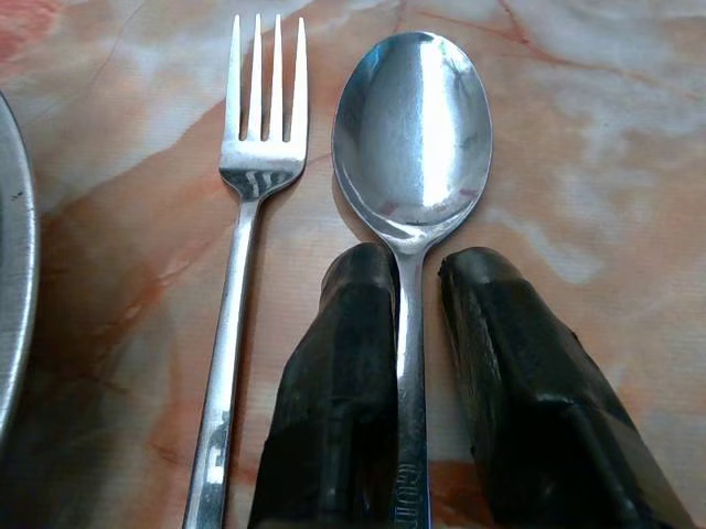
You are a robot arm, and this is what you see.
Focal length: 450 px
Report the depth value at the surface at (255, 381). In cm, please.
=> Somewhere near 9.7 cm.
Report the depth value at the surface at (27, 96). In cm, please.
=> Somewhere near 13.3 cm.
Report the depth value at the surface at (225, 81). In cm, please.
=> Somewhere near 13.6 cm.
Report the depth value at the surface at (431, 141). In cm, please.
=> Somewhere near 12.1 cm.
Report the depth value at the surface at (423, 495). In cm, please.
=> Somewhere near 8.6 cm.
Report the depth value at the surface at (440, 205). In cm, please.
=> Somewhere near 11.9 cm.
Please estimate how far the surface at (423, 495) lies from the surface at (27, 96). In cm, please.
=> About 15.6 cm.
